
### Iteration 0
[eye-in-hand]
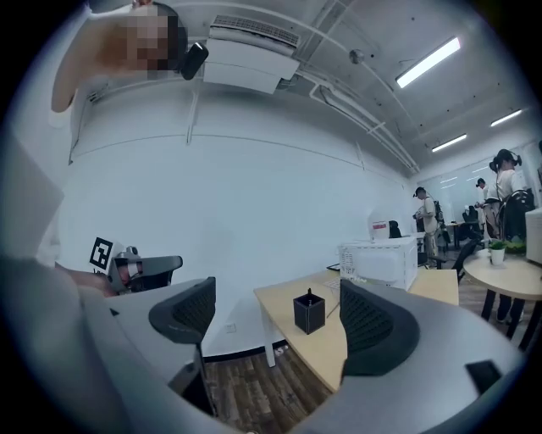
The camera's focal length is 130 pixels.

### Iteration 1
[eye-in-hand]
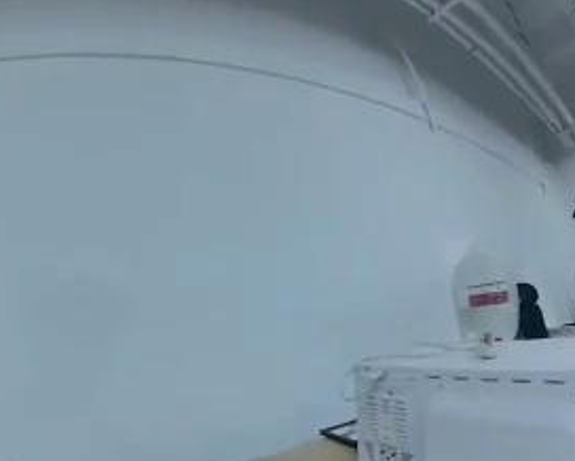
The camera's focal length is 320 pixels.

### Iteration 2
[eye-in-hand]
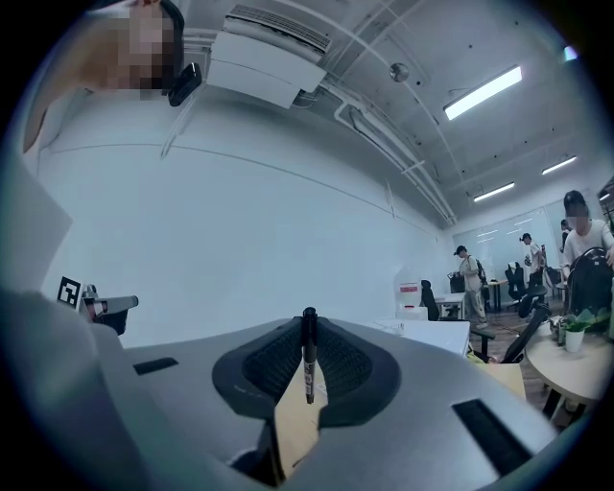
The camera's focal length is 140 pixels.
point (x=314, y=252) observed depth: 1.10 m
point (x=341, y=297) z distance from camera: 1.14 m
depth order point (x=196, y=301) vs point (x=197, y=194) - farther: point (x=197, y=194)
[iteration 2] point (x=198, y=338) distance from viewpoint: 0.60 m
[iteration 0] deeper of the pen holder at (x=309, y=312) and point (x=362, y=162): point (x=362, y=162)
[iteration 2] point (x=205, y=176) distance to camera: 0.79 m
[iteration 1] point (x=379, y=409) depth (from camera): 0.56 m
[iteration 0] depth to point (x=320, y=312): 0.38 m
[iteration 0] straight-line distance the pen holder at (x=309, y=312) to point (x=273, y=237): 0.78 m
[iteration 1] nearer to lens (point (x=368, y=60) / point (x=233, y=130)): point (x=233, y=130)
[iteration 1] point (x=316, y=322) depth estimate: 1.13 m
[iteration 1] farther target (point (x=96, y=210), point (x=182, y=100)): point (x=182, y=100)
